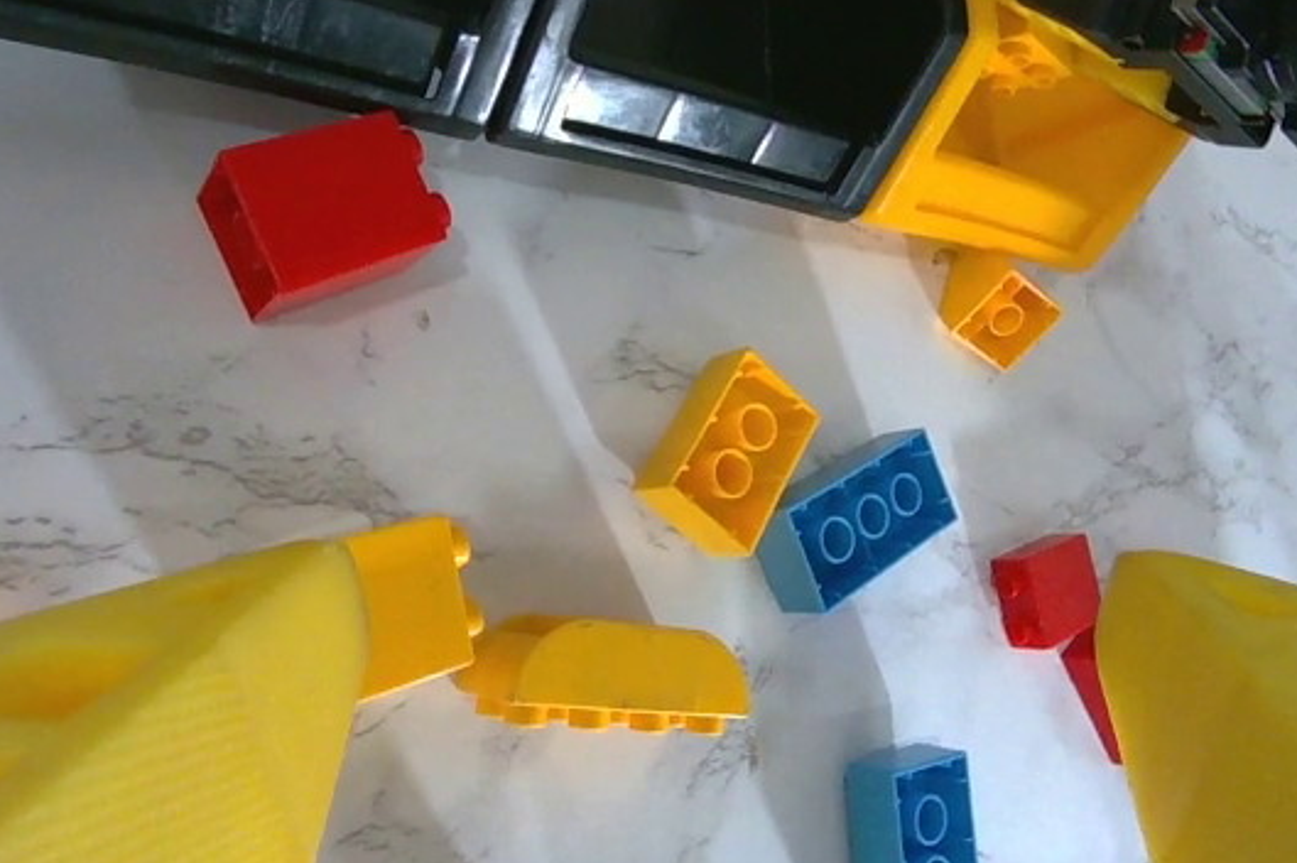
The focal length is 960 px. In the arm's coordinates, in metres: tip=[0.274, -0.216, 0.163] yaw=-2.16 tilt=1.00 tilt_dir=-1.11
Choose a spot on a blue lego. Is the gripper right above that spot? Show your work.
Blue lego: pixel (876, 503)
Going straight down, the gripper lands at: (316, 591)
Offset right in the image ~ 0.152 m
Offset up in the image ~ 0.028 m
Image right, in the arm's axes = (cos(yaw), sin(yaw)) = (cos(-2.16), sin(-2.16)) = (-0.556, -0.831)
Image up, in the arm's axes = (-sin(yaw), cos(yaw)) = (0.831, -0.556)
Move = offset right * image right + offset up * image up = 0.152 * (-0.556, -0.831) + 0.028 * (0.831, -0.556) = (-0.061, -0.142) m
New position = tip + move = (0.274, -0.216) + (-0.061, -0.142) = (0.213, -0.358) m
Distance to move = sqrt((-0.061)**2 + (-0.142)**2) = 0.155 m
Lined up (within 0.02 m)? 0.155 >= 0.02, so no
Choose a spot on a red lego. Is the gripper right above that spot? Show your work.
Red lego: pixel (315, 214)
Going straight down, the gripper lands at: (316, 591)
Offset right in the image ~ -0.019 m
Offset up in the image ~ 0.075 m
Image right, in the arm's axes = (cos(yaw), sin(yaw)) = (cos(-2.16), sin(-2.16)) = (-0.556, -0.831)
Image up, in the arm's axes = (-sin(yaw), cos(yaw)) = (0.831, -0.556)
Move = offset right * image right + offset up * image up = -0.019 * (-0.556, -0.831) + 0.075 * (0.831, -0.556) = (0.073, -0.026) m
New position = tip + move = (0.274, -0.216) + (0.073, -0.026) = (0.347, -0.242) m
Distance to move = sqrt(0.073**2 + (-0.026)**2) = 0.077 m
Lined up (within 0.02 m)? 0.077 >= 0.02, so no
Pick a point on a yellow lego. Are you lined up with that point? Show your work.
Yellow lego: pixel (717, 474)
Going straight down, the gripper lands at: (316, 591)
Offset right in the image ~ 0.096 m
Offset up in the image ~ 0.032 m
Image right, in the arm's axes = (cos(yaw), sin(yaw)) = (cos(-2.16), sin(-2.16)) = (-0.556, -0.831)
Image up, in the arm's axes = (-sin(yaw), cos(yaw)) = (0.831, -0.556)
Move = offset right * image right + offset up * image up = 0.096 * (-0.556, -0.831) + 0.032 * (0.831, -0.556) = (-0.027, -0.098) m
New position = tip + move = (0.274, -0.216) + (-0.027, -0.098) = (0.247, -0.314) m
Distance to move = sqrt((-0.027)**2 + (-0.098)**2) = 0.102 m
Lined up (within 0.02 m)? 0.102 >= 0.02, so no
